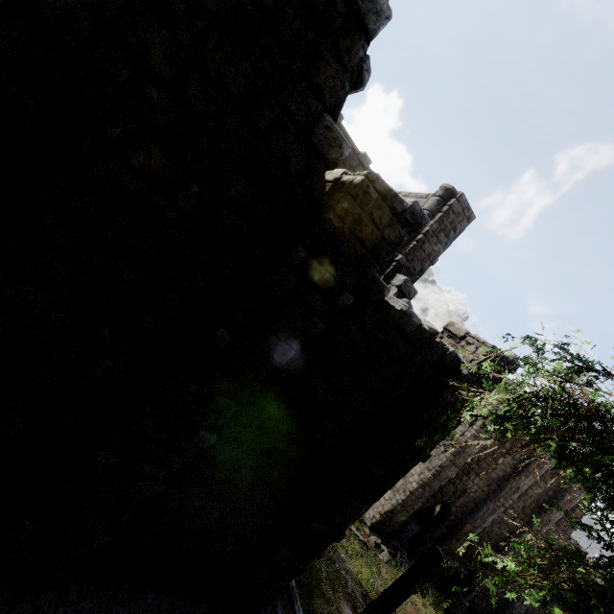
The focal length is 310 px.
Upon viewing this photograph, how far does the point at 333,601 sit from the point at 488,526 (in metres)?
14.6

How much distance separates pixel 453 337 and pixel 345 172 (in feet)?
16.4

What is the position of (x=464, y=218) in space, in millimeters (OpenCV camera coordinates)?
(5767, -3243, 11219)

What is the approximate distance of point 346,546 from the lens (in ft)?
49.0

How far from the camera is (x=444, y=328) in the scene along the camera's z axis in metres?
7.94

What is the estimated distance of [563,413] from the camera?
3434mm

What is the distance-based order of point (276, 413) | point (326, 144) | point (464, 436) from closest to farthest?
point (326, 144) < point (276, 413) < point (464, 436)

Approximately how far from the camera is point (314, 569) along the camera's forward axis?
12.0 m

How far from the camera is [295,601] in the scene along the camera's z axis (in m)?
9.03

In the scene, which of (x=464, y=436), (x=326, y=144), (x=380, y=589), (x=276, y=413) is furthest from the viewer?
(x=464, y=436)

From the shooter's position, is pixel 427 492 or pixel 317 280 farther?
pixel 427 492

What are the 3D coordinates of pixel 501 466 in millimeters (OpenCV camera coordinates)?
(12231, 10057, 19328)

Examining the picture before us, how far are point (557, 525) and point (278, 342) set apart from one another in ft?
93.5

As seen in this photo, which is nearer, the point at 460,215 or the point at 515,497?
the point at 460,215

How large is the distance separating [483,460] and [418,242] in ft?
52.0

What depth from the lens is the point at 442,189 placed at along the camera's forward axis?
36.4 feet

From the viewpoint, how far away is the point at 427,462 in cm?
1872

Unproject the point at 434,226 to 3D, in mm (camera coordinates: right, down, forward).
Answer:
(4503, -2838, 10875)

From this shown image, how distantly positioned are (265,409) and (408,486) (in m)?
16.9

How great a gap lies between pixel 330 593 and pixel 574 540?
76.2 ft

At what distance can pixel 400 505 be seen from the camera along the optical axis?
18250mm

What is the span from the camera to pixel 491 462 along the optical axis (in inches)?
754

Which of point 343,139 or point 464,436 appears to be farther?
point 464,436
